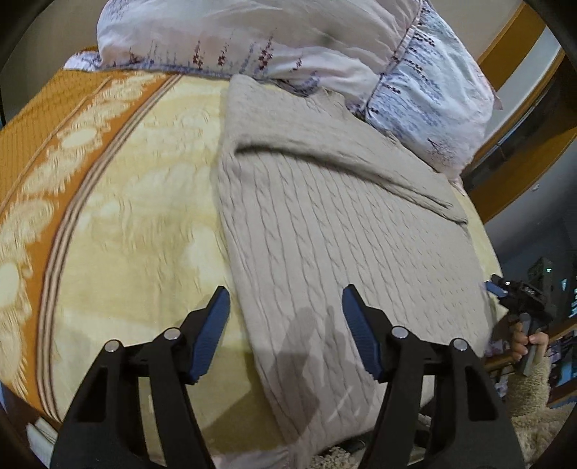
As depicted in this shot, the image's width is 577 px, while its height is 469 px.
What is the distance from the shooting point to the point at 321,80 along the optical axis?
0.301m

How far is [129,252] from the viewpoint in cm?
10.8

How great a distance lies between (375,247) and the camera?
196mm

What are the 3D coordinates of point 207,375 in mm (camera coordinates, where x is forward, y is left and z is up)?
(95, 42, -74)

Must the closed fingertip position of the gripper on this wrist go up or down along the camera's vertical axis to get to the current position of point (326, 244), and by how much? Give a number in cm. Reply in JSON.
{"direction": "up", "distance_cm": 2.8}

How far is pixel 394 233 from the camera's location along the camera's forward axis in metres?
0.221

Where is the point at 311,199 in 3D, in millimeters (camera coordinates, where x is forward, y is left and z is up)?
(192, -21, 31)

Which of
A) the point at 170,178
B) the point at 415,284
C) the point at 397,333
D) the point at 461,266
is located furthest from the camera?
the point at 461,266

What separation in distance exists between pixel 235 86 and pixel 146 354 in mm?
284

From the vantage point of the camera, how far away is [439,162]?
44.3cm

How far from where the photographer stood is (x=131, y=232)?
11.5 cm

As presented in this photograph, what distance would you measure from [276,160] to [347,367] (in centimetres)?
17.7

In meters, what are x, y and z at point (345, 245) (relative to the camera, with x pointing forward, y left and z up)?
(0.180, -0.048, -0.009)

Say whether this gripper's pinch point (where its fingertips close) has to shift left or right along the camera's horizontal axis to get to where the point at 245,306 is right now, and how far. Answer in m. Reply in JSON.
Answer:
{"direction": "left", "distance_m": 0.023}

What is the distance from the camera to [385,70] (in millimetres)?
328

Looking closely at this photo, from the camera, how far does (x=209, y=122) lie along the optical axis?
0.663 feet

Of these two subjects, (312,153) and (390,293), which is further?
(312,153)

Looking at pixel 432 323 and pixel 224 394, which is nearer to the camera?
pixel 224 394

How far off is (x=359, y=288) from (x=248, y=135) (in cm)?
16.1

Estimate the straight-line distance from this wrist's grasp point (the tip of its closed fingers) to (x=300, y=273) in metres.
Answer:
0.021

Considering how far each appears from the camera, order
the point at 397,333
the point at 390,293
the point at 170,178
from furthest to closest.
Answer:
the point at 390,293, the point at 170,178, the point at 397,333

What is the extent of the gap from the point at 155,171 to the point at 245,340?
0.135 metres

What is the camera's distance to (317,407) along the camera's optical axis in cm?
10.3

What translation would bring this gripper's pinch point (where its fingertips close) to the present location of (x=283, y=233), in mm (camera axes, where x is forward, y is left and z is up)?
(27, 2, 36)

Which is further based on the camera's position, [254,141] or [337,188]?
[337,188]

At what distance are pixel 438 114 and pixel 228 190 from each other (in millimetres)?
485

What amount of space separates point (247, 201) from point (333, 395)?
0.146 metres
